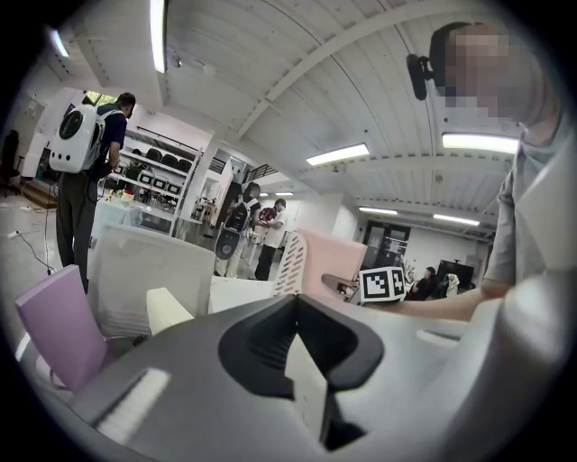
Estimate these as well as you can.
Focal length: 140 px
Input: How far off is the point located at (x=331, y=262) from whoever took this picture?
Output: 0.37 metres.
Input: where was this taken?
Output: It's indoors, in a big workshop-like room with a white ceiling and strip lights.
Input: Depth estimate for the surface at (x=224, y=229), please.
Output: 1.88 metres.
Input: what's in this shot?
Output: A fisheye view past a dark gripper shows purple, white and pink objects up close, a cube with black-and-white markers, and several people standing or sitting in a large white room.
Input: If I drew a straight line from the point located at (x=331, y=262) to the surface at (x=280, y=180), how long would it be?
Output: 4.74 metres.
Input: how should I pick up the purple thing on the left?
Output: Grip it gently by its edges.
